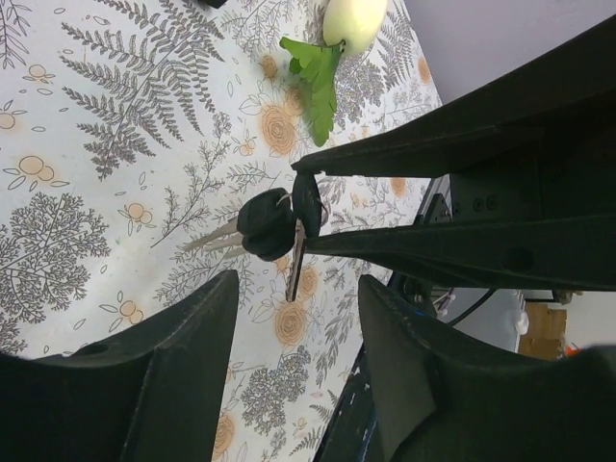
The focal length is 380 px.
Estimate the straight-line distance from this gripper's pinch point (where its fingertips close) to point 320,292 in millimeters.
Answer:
223

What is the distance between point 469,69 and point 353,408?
55.0 centimetres

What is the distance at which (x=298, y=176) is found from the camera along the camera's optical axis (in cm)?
15.6

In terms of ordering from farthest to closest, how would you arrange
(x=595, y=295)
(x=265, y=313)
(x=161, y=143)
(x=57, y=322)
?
(x=595, y=295) > (x=265, y=313) > (x=161, y=143) > (x=57, y=322)

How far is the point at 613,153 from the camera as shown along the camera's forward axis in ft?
0.381

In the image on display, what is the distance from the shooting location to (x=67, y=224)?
0.210 metres

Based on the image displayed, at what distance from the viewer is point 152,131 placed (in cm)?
25.0

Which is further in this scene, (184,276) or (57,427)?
(184,276)

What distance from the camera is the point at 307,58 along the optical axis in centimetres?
31.8

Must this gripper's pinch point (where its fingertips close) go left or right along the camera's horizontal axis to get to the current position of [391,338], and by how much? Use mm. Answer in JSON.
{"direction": "right", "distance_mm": 25}

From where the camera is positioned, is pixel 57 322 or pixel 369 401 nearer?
pixel 57 322

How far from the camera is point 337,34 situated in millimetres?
373

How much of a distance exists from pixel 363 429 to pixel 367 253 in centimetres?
33.4

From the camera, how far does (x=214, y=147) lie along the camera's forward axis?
28.7 centimetres

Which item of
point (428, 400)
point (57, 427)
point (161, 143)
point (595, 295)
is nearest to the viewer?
point (57, 427)

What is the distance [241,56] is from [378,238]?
241mm

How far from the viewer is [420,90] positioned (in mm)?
574

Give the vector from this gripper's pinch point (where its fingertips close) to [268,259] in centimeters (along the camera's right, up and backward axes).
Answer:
(-1.3, 0.7, -2.1)

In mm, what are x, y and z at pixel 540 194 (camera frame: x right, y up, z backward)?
(89, 15, -139)

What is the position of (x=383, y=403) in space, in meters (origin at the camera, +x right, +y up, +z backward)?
(0.023, -0.047, -0.105)

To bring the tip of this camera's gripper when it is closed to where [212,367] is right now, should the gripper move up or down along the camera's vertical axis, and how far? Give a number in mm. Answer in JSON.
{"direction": "down", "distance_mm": 21}

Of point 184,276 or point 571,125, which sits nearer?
point 571,125

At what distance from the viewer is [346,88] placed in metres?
0.425

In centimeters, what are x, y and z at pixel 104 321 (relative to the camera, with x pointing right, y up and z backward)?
(-11.5, -5.1, -22.0)

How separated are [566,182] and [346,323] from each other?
292 mm

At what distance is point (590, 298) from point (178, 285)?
9.265 feet

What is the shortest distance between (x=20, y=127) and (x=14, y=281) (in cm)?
8.0
